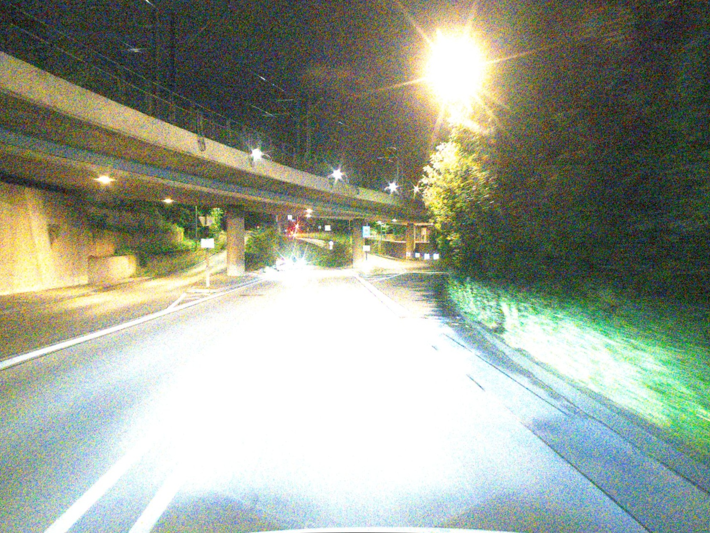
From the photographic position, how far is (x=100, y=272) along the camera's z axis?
4397cm

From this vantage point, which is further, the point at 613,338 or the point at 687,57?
the point at 613,338

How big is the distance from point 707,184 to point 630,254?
5.68 feet

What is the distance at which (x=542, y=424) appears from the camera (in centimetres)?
697

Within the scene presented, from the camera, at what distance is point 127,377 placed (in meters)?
9.48

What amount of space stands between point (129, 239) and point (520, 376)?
53.7 meters

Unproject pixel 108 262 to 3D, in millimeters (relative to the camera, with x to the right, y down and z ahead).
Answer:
(-15675, -254, 45521)

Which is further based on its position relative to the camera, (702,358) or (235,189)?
(235,189)

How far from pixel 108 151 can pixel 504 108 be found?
64.6 ft

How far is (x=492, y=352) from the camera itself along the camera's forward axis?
12.4 metres

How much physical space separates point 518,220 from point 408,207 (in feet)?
213

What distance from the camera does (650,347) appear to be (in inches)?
300

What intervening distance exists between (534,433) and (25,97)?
58.5ft

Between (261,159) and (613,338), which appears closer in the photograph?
(613,338)

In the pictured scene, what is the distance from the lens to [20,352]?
12.1 metres

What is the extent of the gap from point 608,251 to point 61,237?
100.0 ft

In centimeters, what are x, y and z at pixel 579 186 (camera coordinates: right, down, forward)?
(329, -111, 1049)

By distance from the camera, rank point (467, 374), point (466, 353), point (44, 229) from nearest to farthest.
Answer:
point (467, 374) < point (466, 353) < point (44, 229)

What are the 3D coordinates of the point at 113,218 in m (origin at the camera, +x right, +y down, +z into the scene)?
(-19.85, -3.79, 58.91)

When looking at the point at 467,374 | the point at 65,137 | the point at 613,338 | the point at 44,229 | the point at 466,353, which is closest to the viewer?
the point at 613,338

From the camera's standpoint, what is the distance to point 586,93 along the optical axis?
33.7ft

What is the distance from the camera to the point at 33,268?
32476 mm

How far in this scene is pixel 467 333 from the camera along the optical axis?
15.6 meters
